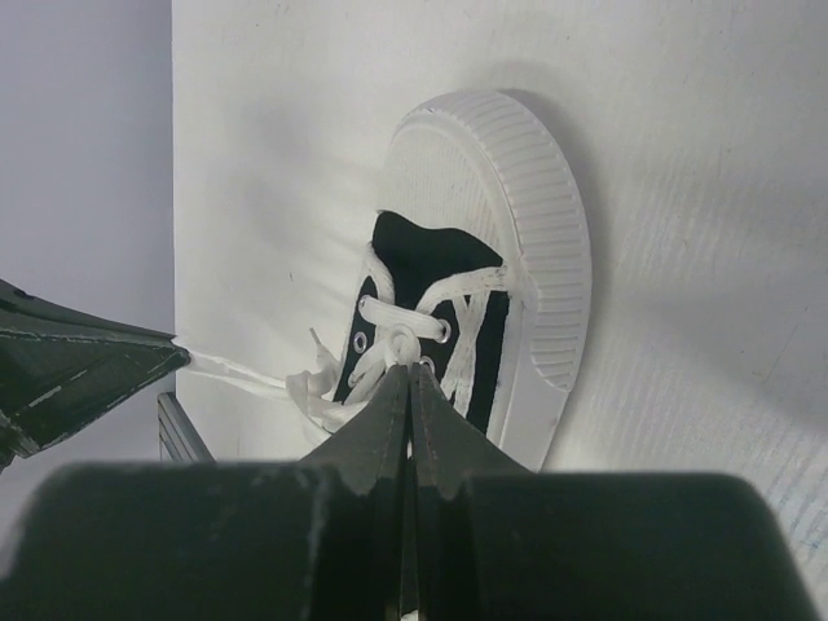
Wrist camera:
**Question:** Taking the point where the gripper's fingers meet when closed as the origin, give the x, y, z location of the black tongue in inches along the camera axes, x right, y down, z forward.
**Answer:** 0.1, -1.6, 1.5

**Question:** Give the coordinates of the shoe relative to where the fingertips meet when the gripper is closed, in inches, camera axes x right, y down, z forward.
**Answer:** 0.8, -1.2, 0.7

